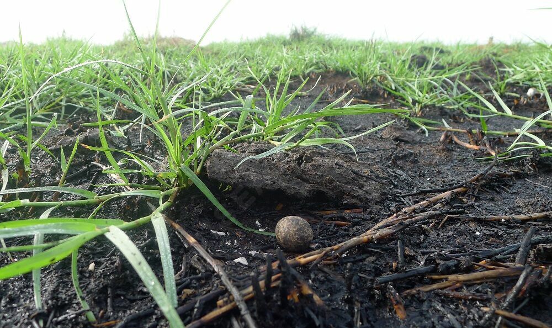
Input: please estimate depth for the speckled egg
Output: approx. 11.9 in
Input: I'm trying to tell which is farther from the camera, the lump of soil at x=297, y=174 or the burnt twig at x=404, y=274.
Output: the lump of soil
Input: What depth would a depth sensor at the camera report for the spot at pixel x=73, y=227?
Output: approx. 9.9 in
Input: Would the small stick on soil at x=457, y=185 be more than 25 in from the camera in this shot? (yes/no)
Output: no
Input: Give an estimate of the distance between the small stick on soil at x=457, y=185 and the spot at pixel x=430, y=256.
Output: approx. 5.1 in
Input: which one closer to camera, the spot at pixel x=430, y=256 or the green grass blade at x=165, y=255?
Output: the green grass blade at x=165, y=255
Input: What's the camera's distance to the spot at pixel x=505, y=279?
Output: approx. 10.6 in
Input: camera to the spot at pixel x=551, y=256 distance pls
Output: approx. 11.2 in
